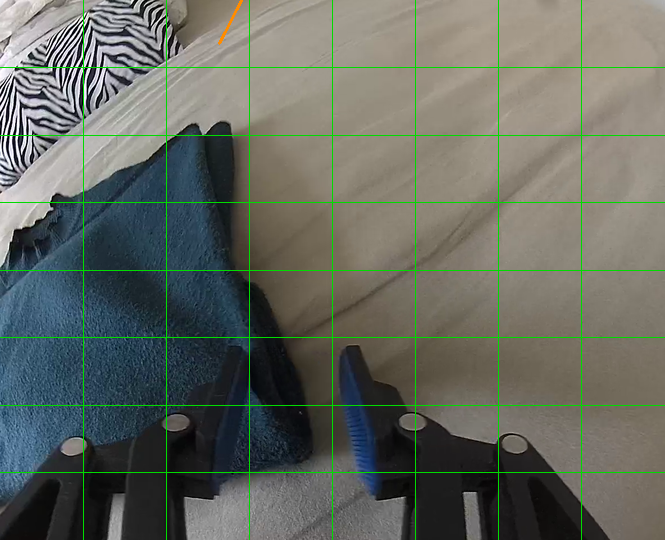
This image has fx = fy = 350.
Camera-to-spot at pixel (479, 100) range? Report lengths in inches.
8.0 inches
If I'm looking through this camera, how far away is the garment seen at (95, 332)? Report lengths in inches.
7.0 inches
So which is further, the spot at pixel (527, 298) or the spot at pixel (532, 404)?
The spot at pixel (527, 298)
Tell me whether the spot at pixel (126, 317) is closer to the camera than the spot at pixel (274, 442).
Nope
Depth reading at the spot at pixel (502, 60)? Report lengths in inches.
8.8 inches
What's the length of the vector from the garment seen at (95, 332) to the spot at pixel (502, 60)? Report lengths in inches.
14.0 inches
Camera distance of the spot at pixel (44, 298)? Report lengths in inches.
8.3 inches
